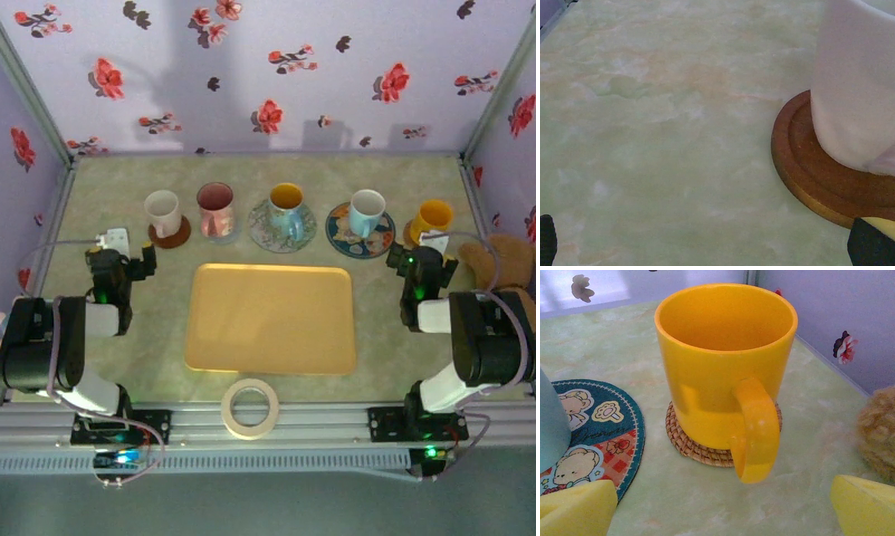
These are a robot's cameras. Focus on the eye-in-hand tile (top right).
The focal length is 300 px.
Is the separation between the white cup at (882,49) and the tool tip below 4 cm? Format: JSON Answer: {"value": false}
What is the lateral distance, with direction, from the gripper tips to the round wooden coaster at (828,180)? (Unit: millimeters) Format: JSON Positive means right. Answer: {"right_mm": 74}
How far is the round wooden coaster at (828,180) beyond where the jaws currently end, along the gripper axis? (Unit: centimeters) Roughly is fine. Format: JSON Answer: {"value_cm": 7}
